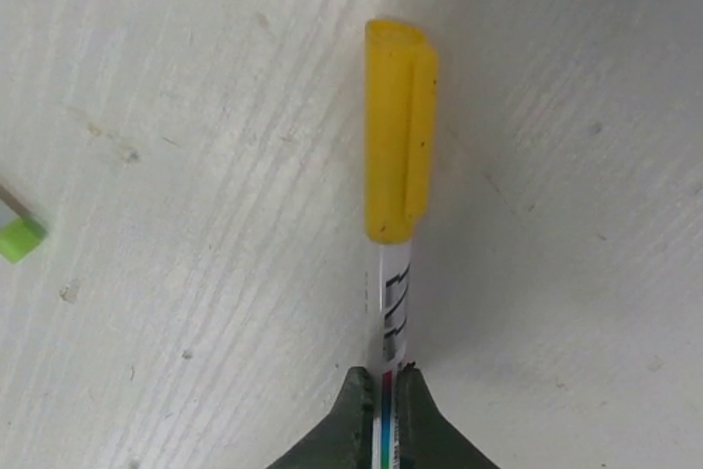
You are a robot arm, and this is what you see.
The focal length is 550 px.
The true width of the yellow cap at (402, 61) is 14 mm.
The distance from the camera to the yellow cap at (402, 61) comes out to 101 mm.
The physical length of the yellow cap at (402, 61) comes to roughly 44 mm.
The green cap at (18, 239) lies at roughly 134 mm from the camera.
